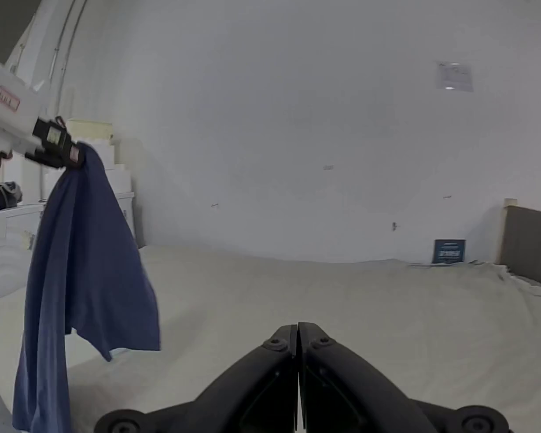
> Is it the case that the surface at [264, 232] lies farther from the camera than the surface at [134, 132]? Return a boolean.
False
> How far is the surface at [269, 194] away from the surface at [264, 232] in meters? Roughly is fine.
0.2
> So how far away from us is the surface at [272, 36] in this picture in meters? Roughly is fine.
1.2
> How far into the scene is the surface at [360, 66], counting from the camera in meters? Roughly is fine.
1.1
> So how far away from us is the surface at [218, 36] in this picture in meters? Roughly is fine.
1.3
> How far is the surface at [269, 194] from me, looking through this camera in meters? Roughly is fine.
1.3
> Measure the straight-line distance from the surface at [360, 66] to the surface at [272, 36]. Use meters. Roughly is fine.
0.5
> What distance is the surface at [274, 149] from the camera at in meters? Roughly is fine.
1.3
